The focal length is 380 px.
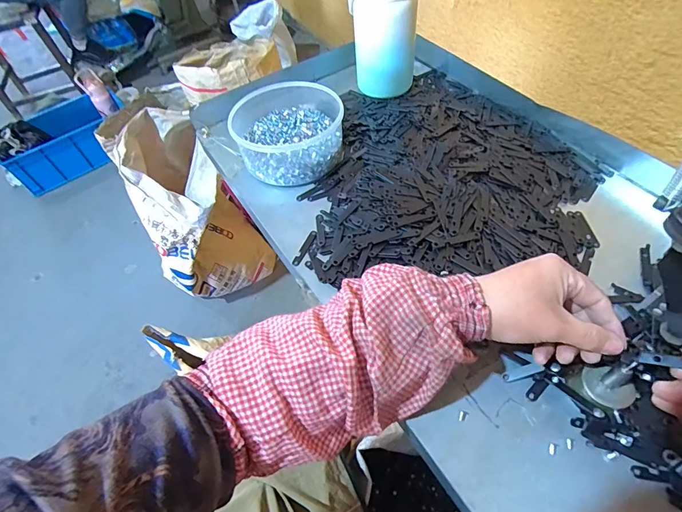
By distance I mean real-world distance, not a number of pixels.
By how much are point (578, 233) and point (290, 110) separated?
0.415 m

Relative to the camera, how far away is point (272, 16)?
2035 millimetres

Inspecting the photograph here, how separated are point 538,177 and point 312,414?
390mm

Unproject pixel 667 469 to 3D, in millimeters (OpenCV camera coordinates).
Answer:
(246, 161, 289)

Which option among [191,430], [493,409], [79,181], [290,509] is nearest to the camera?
[191,430]

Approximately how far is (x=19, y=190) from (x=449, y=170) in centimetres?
268.9

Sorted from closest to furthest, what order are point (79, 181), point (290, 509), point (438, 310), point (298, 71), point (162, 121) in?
1. point (438, 310)
2. point (290, 509)
3. point (298, 71)
4. point (162, 121)
5. point (79, 181)

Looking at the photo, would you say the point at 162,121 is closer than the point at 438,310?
No

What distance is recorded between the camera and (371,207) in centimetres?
46.1

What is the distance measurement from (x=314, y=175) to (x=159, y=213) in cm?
69.2

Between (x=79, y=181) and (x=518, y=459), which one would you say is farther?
(x=79, y=181)

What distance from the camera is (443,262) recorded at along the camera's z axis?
40.3 cm

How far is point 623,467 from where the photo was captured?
0.295 metres

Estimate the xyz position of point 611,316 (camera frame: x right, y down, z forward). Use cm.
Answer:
(21.1, 4.8, 29.9)

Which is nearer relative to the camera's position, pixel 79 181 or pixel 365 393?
pixel 365 393

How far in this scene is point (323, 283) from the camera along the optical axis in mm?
419

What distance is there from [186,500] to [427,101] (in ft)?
1.889

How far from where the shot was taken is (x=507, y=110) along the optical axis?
1.826 ft

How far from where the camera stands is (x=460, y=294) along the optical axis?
292 millimetres

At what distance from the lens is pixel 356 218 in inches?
17.96

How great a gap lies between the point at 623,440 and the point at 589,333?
96 mm

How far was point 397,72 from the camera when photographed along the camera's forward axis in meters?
0.591

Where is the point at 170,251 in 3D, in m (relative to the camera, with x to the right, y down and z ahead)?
(-0.489, -0.012, 1.101)
